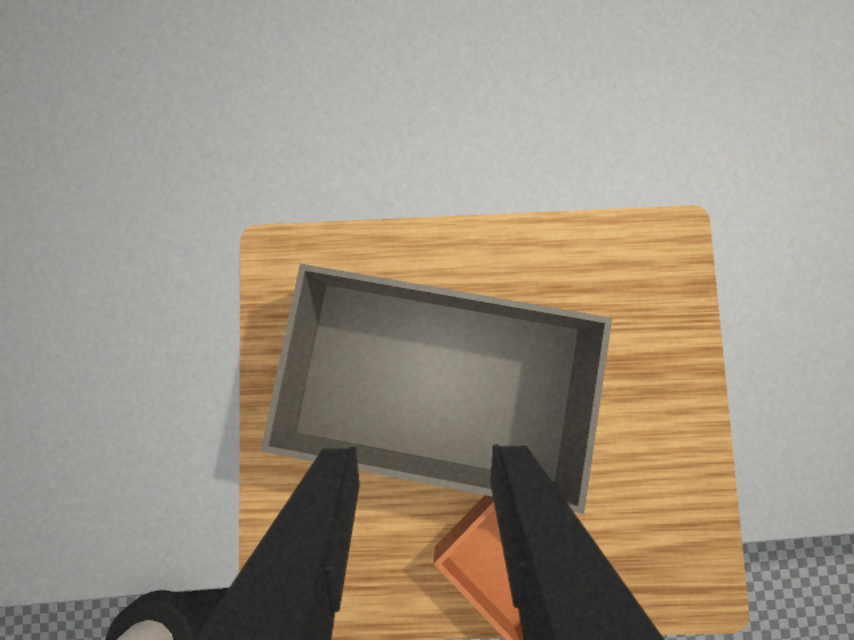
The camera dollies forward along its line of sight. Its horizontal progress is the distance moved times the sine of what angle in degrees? Approximately 6 deg
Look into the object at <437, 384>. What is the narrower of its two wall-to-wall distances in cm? Approximately 16cm
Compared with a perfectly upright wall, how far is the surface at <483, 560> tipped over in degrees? Approximately 90 deg
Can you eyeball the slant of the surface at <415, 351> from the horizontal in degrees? Approximately 0 deg
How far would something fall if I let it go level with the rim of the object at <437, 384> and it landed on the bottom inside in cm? Approximately 8cm
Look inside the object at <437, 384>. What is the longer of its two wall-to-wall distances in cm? Approximately 27cm
